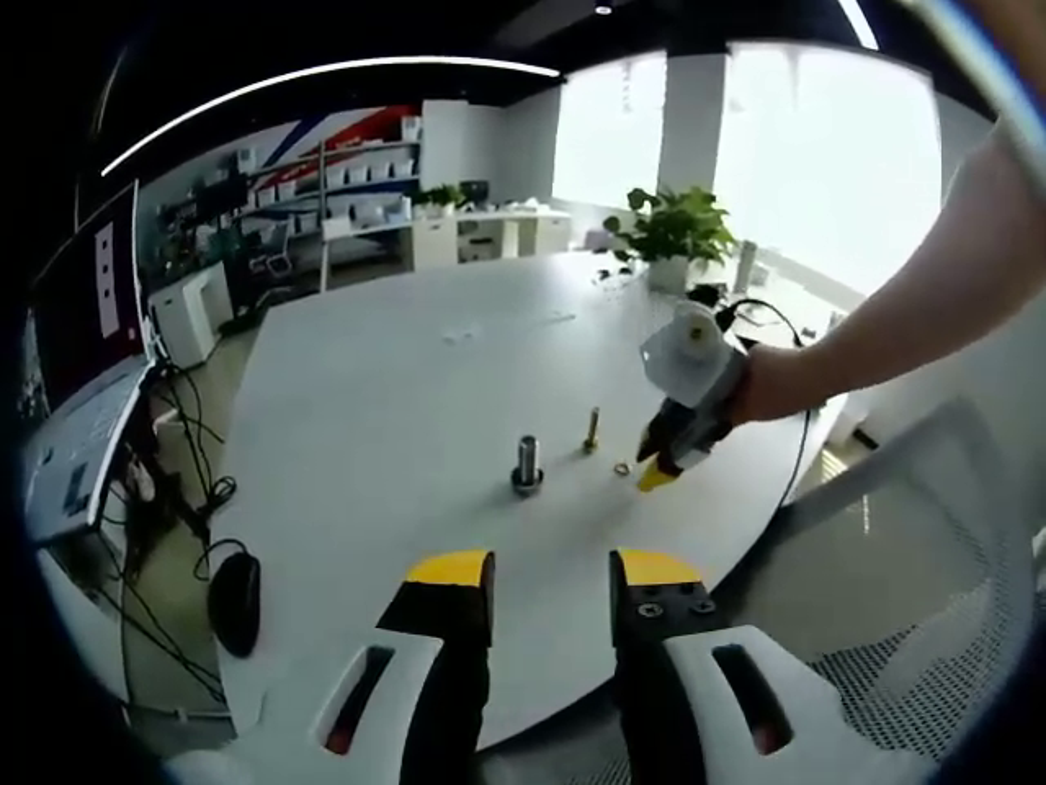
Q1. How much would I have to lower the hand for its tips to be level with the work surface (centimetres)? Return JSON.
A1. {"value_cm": 17}

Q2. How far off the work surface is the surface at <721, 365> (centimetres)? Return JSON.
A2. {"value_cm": 18}

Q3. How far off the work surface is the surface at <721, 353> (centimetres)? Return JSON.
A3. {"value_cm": 19}

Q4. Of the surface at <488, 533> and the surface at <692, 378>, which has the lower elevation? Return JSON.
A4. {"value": "surface at <488, 533>"}

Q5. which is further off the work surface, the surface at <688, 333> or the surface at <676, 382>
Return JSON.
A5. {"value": "surface at <688, 333>"}

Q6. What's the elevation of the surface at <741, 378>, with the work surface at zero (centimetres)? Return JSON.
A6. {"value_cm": 16}

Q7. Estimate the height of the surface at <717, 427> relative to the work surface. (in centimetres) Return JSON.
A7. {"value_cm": 12}

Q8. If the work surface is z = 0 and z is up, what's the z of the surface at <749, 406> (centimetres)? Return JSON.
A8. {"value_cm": 14}

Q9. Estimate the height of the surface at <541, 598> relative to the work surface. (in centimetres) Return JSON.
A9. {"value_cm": 0}

